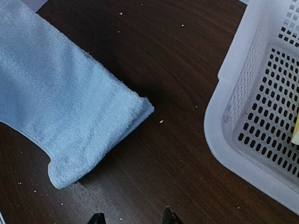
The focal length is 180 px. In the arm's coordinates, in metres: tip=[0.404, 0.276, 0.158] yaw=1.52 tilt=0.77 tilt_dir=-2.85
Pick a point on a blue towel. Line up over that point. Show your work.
Blue towel: pixel (49, 100)
Where the gripper would land: (168, 196)
Offset right in the image ≈ -0.148 m
Offset up in the image ≈ 0.132 m
Image right, in the arm's axes = (cos(yaw), sin(yaw)) = (cos(1.52), sin(1.52)) = (0.051, 0.999)
Image up, in the arm's axes = (-sin(yaw), cos(yaw)) = (-0.999, 0.051)
Move = offset right × image right + offset up × image up = -0.148 × (0.051, 0.999) + 0.132 × (-0.999, 0.051) = (-0.139, -0.141) m
Target = tip + move = (0.404, 0.276) + (-0.139, -0.141) = (0.265, 0.135) m
Length of the move = √((-0.139)² + (-0.141)²) = 0.198 m
Lined up to begin with (within 0.02 m)? 0.198 ≥ 0.02, so no
